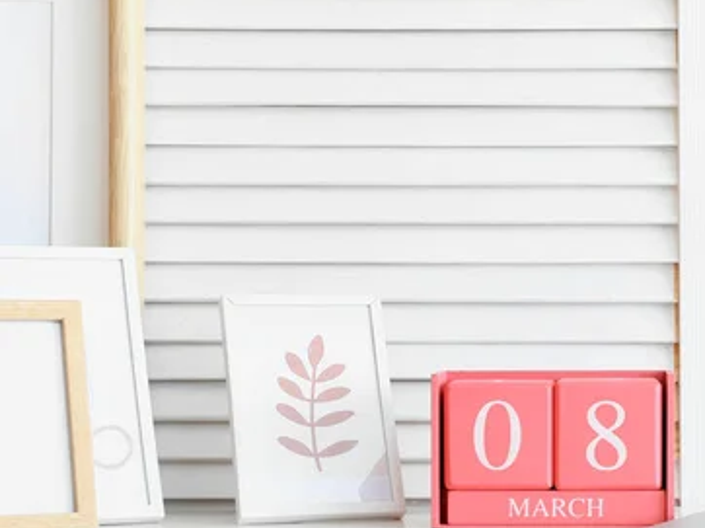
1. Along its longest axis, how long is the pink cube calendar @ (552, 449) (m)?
about 0.150 meters
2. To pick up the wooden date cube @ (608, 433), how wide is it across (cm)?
about 6.9 centimeters
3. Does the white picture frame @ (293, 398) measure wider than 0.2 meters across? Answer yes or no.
no
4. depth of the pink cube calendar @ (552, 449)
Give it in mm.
about 1412 millimeters
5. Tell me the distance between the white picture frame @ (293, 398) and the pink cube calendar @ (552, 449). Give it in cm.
about 18.3 centimeters
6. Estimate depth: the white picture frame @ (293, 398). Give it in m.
about 1.472 meters
